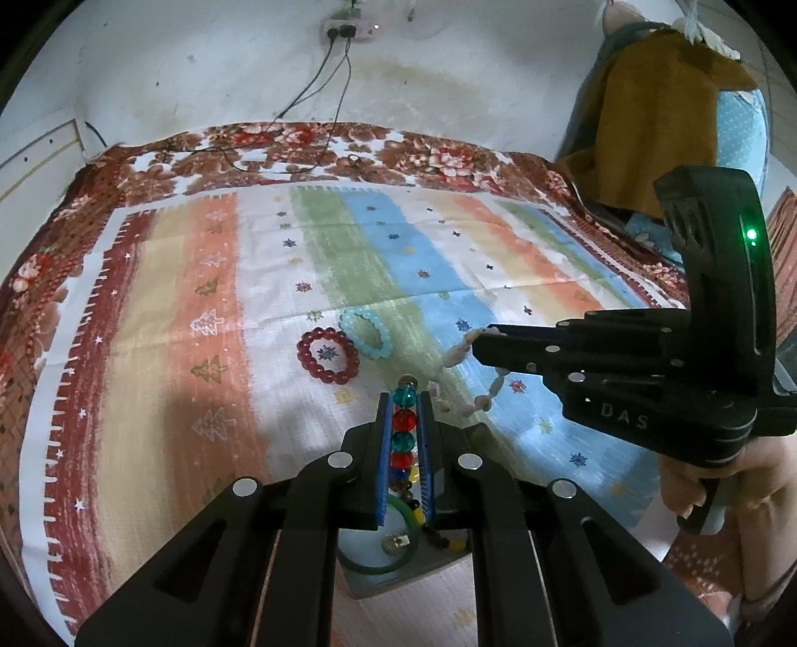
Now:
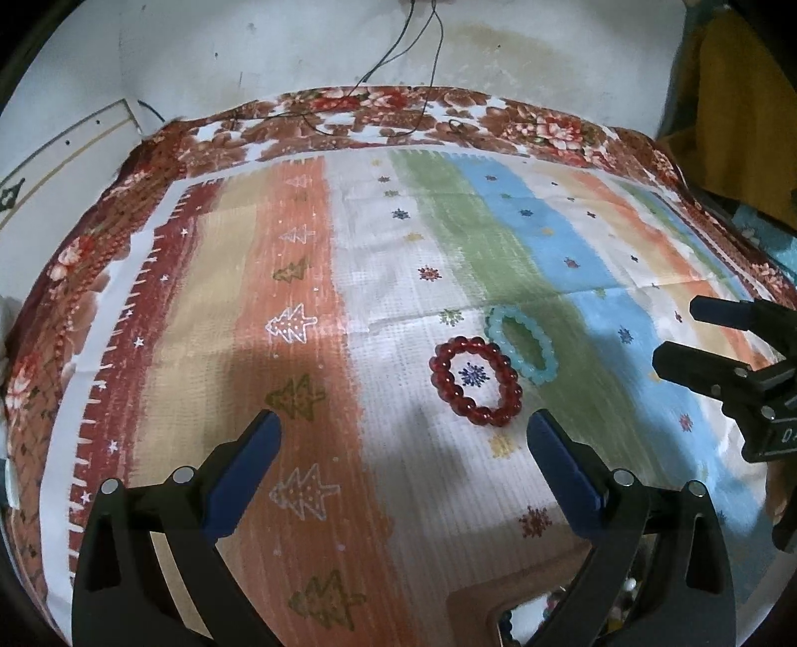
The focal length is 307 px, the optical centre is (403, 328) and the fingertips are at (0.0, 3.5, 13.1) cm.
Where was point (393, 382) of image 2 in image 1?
[272, 358]
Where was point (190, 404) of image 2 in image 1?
[140, 379]
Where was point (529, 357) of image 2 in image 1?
[370, 341]
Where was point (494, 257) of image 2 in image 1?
[357, 272]
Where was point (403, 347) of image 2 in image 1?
[280, 336]
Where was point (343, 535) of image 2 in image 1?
[237, 449]
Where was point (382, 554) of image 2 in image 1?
[261, 461]
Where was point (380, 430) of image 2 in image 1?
[262, 388]
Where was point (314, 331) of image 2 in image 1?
[222, 327]
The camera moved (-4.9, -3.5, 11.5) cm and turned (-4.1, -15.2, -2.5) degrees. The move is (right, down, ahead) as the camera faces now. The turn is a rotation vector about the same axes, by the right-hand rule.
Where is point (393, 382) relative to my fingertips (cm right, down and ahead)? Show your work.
Match in image 1: (272, 358)
Lens distortion: small
With the camera's turn undone = (272, 358) rotated by (4.1, 15.2, 2.5) degrees = (360, 331)
Shift in y = 331 − 382 = -51 px
Pixels from centre = 331 − 328 = 3 px
Depth = (focal length × move down − pixels from centre × move ahead) / shift = (307 × (-3.5) − 3 × 11.5) / (-51) = (-1074.5 − 34.5) / (-51) = -1109 / (-51) = 21.7 cm
Right of the camera = (x − centre x) × depth / focal length = (393 − 403) × 21.7 / 307 = -0.7 cm
Down from the camera = (y − centre y) × depth / focal length = (382 − 328) × 21.7 / 307 = 3.8 cm
Offset = (right, down, depth) − fingertips = (-0.7, 3.8, 21.7) − (0.0, 3.5, 13.1) = (-0.7, 0.3, 8.6) cm
Would closing now pinch that exact spot? no
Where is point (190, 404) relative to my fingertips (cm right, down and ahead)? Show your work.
Match in image 1: (140, 379)
Lens distortion: too large to triangulate
Depth ≈ 18.5 cm
Right of the camera ≈ -16.1 cm
Down from the camera ≈ 5.7 cm
Offset = (right, down, depth) − fingertips = (-16.1, 5.7, 18.5) − (0.0, 3.5, 13.1) = (-16.1, 2.2, 5.4) cm
Would closing now pinch that exact spot? no
